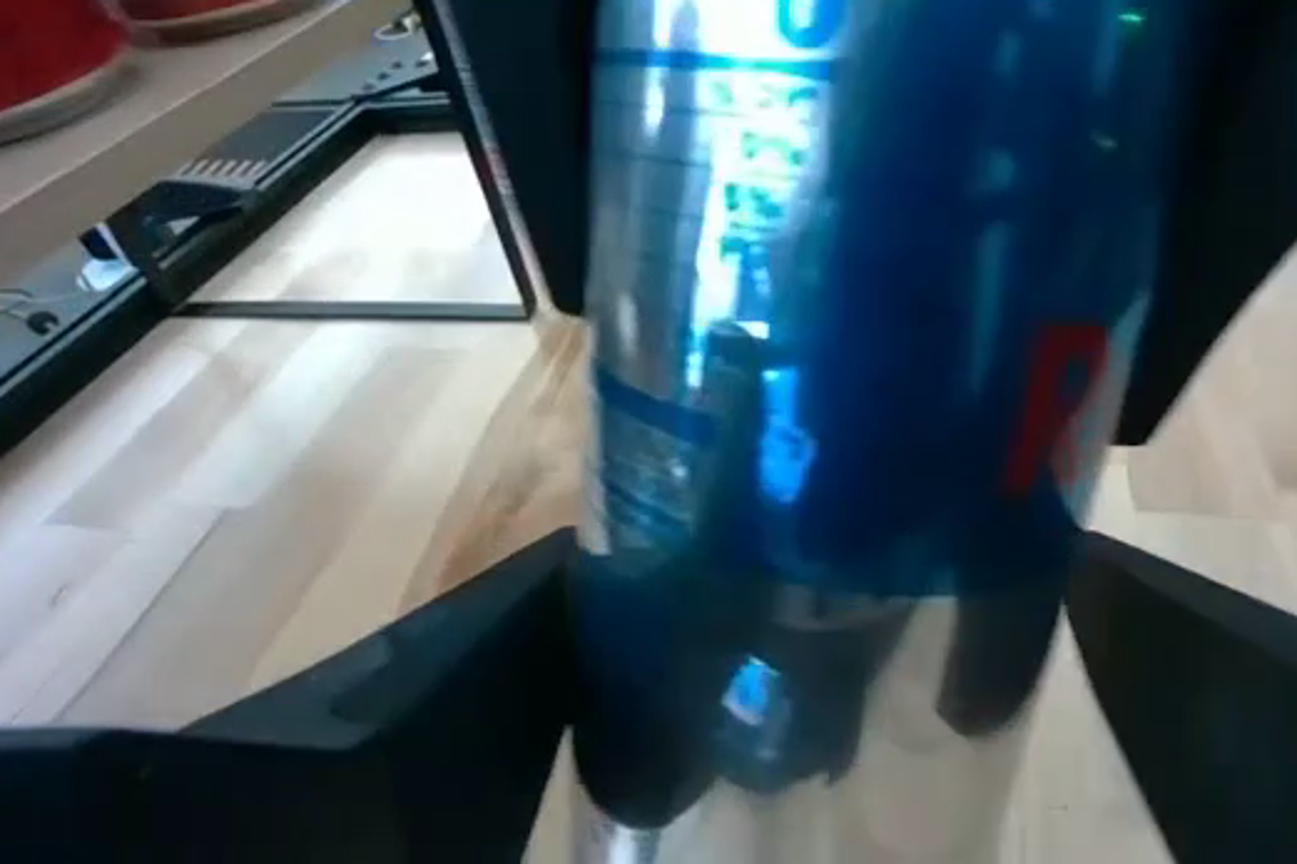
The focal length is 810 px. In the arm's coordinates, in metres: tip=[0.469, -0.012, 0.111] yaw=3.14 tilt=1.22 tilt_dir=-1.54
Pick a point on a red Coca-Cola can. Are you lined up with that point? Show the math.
Red Coca-Cola can: pixel (38, 38)
Going straight down, the gripper lands: below the image
Offset right in the image ≈ -0.169 m
Offset up in the image ≈ 0.123 m
Image right, in the arm's axes = (cos(yaw), sin(yaw)) = (cos(3.14), sin(3.14)) = (-1.000, 0.002)
Image up, in the arm's axes = (-sin(yaw), cos(yaw)) = (-0.002, -1.000)
Move = offset right × image right + offset up × image up = -0.169 × (-1.000, 0.002) + 0.123 × (-0.002, -1.000) = (0.169, -0.123) m
Goal = tip + move = (0.469, -0.012) + (0.169, -0.123) = (0.638, -0.135) m
Distance to move = √(0.169² + (-0.123)²) = 0.209 m
Lined up (within 0.02 m)? 0.209 ≥ 0.02, so no
